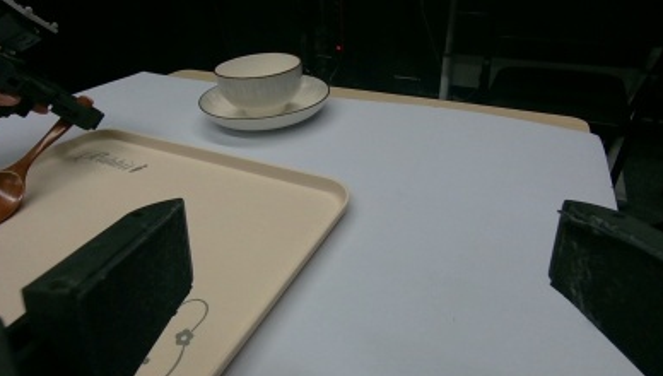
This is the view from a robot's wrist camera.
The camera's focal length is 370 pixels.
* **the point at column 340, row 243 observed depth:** 30.1 centimeters
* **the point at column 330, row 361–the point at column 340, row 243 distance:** 10.2 centimeters
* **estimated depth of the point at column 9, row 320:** 25.1 centimeters
